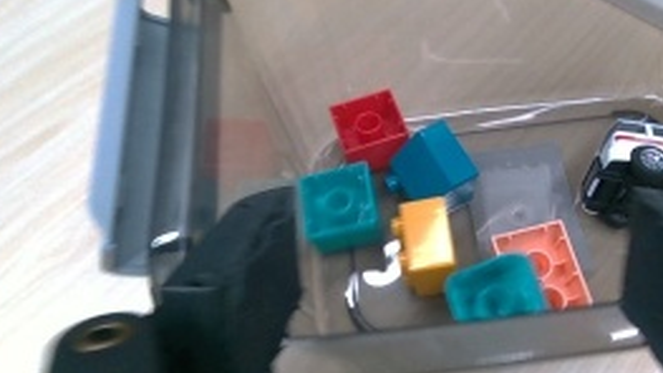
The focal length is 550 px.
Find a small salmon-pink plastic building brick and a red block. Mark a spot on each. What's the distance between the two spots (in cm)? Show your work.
Small salmon-pink plastic building brick: at (540, 243), depth: about 23.6 cm
Red block: at (369, 122), depth: about 26.5 cm
Offset across the image: about 9.5 cm
Depth offset = 26.5 - 23.6 = 2.9 cm
Straight-line distance = sqrt(offset across the image^2 + depth offset^2) = sqrt(9.5^2 + 2.9^2) = 9.9 cm
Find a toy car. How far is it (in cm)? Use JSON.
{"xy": [654, 154], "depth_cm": 23.1}
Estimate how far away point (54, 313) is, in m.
0.252
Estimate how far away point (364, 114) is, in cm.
26.3
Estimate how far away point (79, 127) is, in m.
0.296
